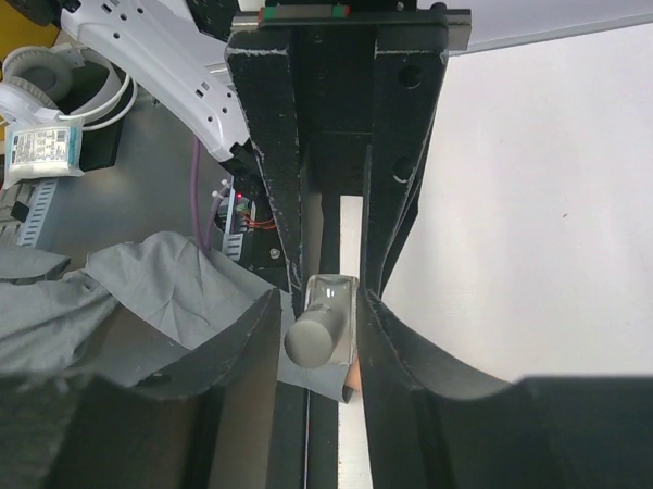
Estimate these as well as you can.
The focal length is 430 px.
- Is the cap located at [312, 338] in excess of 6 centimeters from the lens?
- Yes
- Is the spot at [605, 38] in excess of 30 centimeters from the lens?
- Yes
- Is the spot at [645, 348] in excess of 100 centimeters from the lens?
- No
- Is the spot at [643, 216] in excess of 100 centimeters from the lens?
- No
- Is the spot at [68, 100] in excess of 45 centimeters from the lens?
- Yes
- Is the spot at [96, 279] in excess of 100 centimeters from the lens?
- No
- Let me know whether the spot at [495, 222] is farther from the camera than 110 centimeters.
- No
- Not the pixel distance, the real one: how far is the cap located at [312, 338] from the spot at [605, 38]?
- 69.7 centimeters
